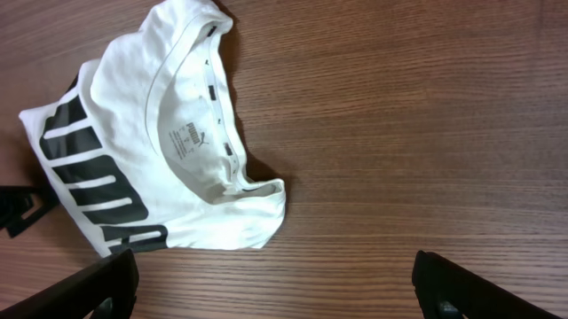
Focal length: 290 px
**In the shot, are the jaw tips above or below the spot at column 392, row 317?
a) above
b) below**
a

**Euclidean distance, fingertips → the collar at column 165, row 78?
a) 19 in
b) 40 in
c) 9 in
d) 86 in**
c

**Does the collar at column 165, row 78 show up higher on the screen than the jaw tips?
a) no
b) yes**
b

